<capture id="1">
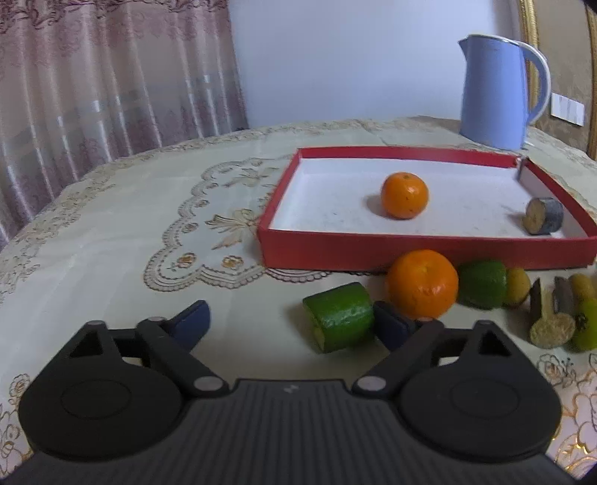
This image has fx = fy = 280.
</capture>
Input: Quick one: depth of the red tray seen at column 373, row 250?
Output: Maybe 17.6 cm.
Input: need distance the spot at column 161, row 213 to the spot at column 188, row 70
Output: Straight line: 97.3 cm.
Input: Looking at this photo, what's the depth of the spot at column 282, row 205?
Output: About 24.7 cm.
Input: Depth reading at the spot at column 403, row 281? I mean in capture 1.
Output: 14.4 cm.
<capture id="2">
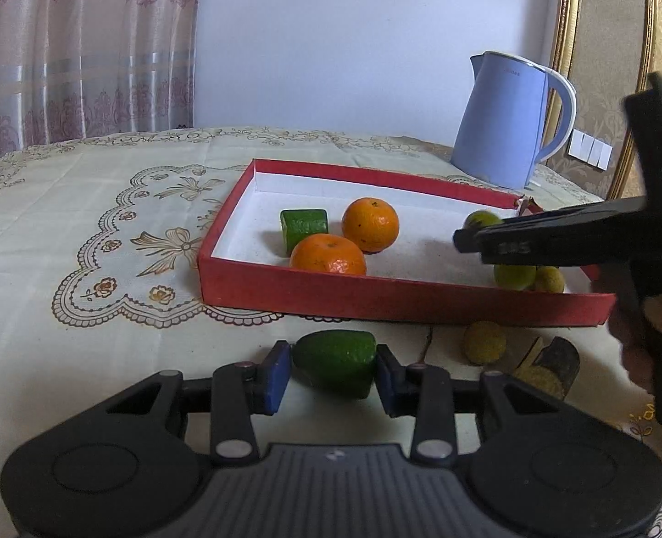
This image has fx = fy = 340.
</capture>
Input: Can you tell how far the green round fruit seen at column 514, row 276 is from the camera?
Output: Estimated at 23.3 cm.
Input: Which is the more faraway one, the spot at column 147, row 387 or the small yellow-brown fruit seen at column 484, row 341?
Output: The small yellow-brown fruit seen at column 484, row 341, it's more distant.
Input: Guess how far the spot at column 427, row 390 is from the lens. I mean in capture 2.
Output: I'd estimate 8.7 cm.
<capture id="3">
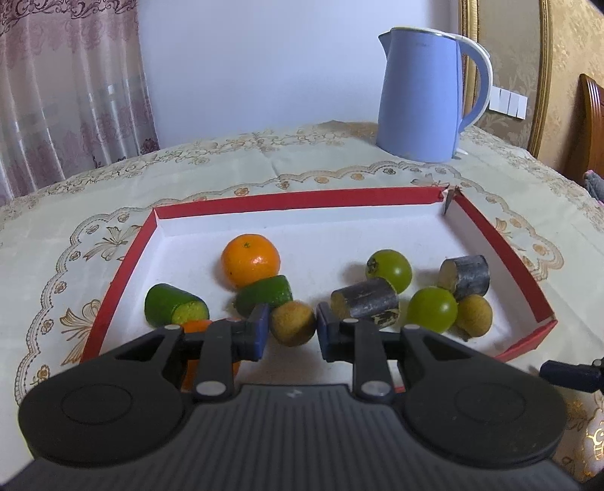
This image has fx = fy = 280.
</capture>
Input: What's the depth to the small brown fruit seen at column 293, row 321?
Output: Looks like 13.6 cm.
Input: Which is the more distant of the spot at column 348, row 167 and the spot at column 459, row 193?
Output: The spot at column 348, row 167 is further away.
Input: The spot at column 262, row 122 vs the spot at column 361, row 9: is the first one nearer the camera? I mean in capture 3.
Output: No.
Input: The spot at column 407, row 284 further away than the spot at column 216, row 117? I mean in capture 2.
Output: No.
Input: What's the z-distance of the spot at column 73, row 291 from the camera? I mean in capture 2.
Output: Roughly 18.1 cm.
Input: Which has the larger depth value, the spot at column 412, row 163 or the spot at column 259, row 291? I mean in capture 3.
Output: The spot at column 412, row 163 is the more distant one.
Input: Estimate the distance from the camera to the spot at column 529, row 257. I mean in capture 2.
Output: Close to 14.9 cm.
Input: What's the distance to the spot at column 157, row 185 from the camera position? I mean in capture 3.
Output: Around 37.2 cm.
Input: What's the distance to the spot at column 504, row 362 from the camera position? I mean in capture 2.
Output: It's roughly 18.4 cm from the lens.
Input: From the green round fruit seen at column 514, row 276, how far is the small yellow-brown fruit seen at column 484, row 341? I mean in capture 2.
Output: I get 8.8 cm.
